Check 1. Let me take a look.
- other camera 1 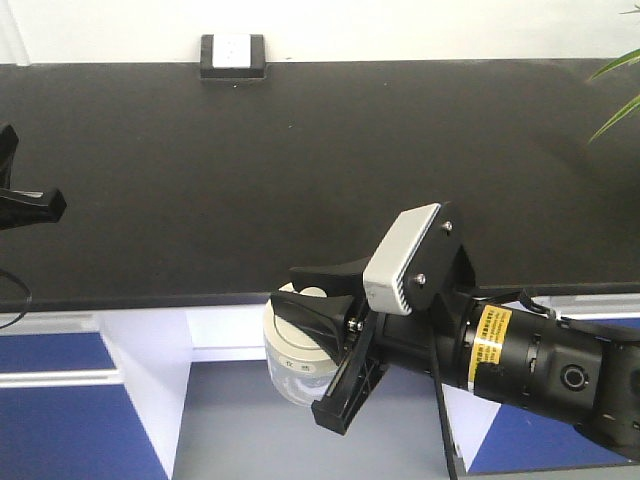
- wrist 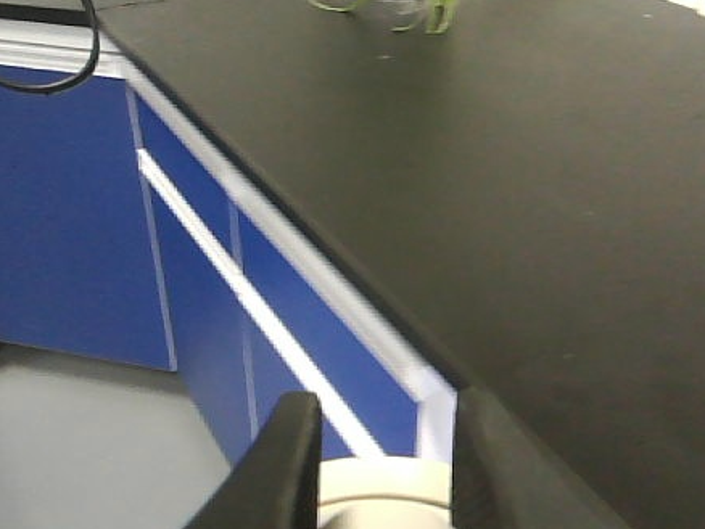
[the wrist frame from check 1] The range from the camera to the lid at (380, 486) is 4.5in.
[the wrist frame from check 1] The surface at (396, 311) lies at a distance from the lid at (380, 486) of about 17.2in.
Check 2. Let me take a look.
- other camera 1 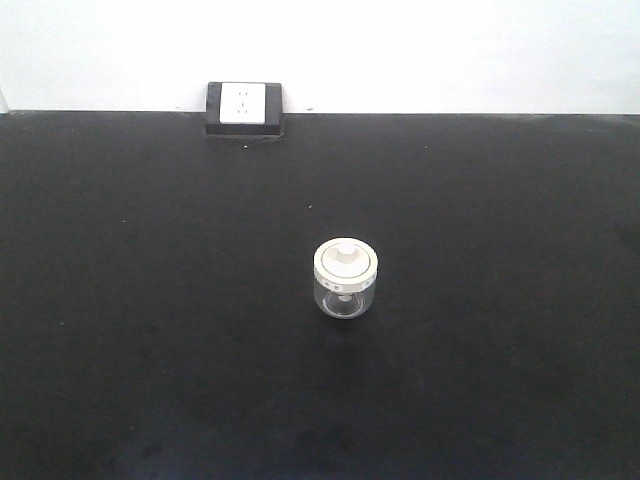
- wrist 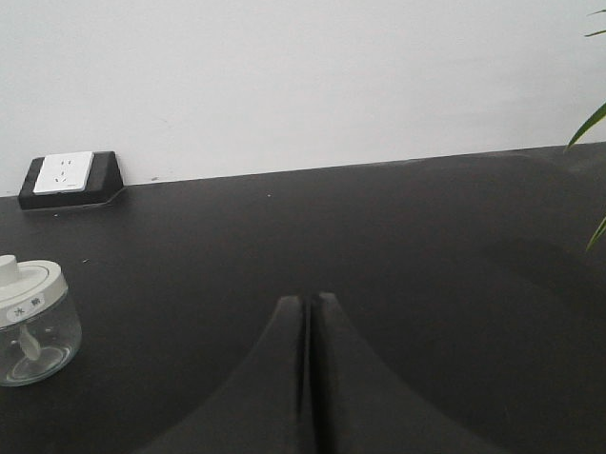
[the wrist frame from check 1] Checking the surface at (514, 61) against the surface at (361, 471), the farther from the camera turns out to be the surface at (514, 61).
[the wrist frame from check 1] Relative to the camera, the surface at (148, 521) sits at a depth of 56.7in.
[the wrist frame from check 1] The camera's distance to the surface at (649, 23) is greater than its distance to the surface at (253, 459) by 38.0in.
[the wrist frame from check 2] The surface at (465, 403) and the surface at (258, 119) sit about 25.0in from each other.
